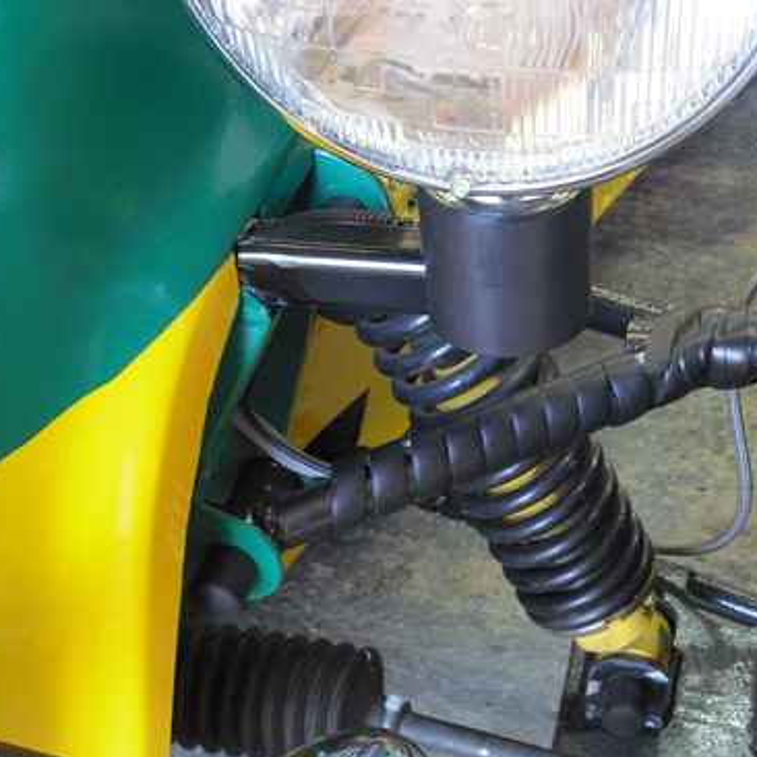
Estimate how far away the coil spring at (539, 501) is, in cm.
65.1
